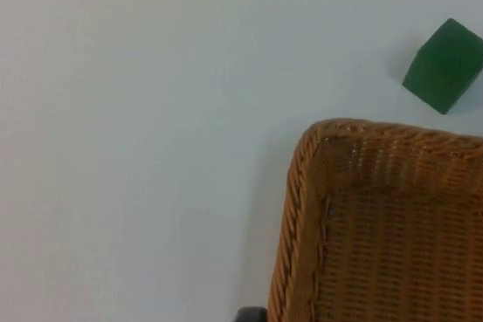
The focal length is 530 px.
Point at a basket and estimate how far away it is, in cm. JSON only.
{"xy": [416, 286], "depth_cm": 41.3}
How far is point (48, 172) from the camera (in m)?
0.437
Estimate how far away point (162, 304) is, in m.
0.403
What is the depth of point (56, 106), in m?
0.461
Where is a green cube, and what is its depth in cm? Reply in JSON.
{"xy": [445, 66], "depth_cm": 44.5}
